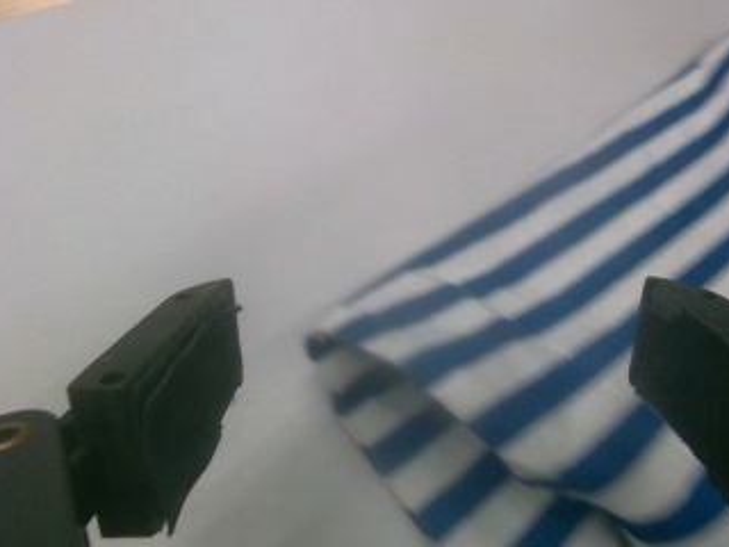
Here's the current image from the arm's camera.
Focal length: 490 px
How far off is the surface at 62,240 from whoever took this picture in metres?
Looks like 0.167 m.

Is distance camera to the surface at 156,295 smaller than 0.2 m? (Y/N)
Y

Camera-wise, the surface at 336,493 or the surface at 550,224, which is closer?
The surface at 336,493 is in front.

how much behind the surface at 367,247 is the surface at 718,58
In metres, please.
0.075 m.

